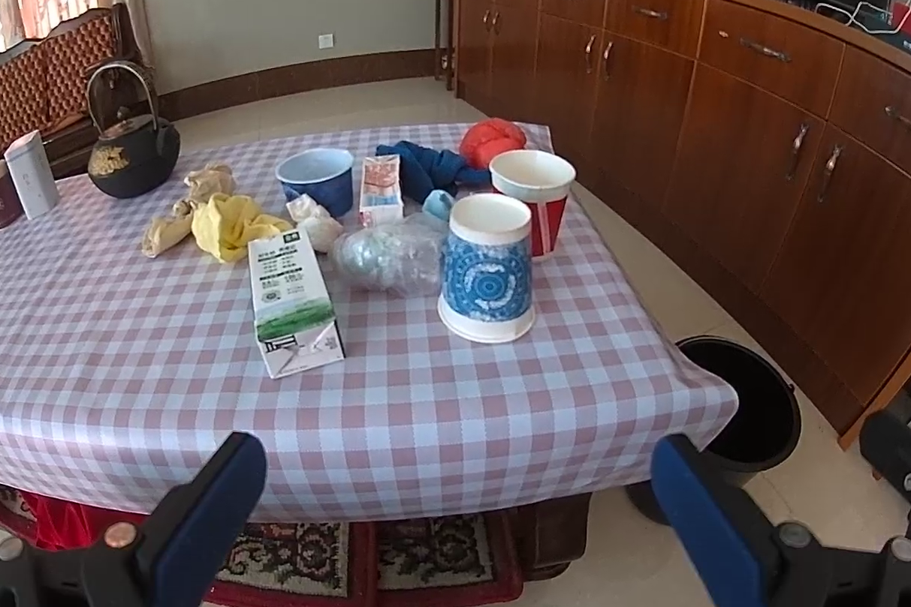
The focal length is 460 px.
What would a ruler say the blue-patterned paper cup at x=486, y=303 is, lengthwise?
10.1 centimeters.
Could you tell me whether the blue-patterned paper cup at x=486, y=303 would fit into a gap 10 centimeters wide? Yes or no?
Yes.
please estimate depth for the blue-patterned paper cup at x=486, y=303
29.9 centimeters.
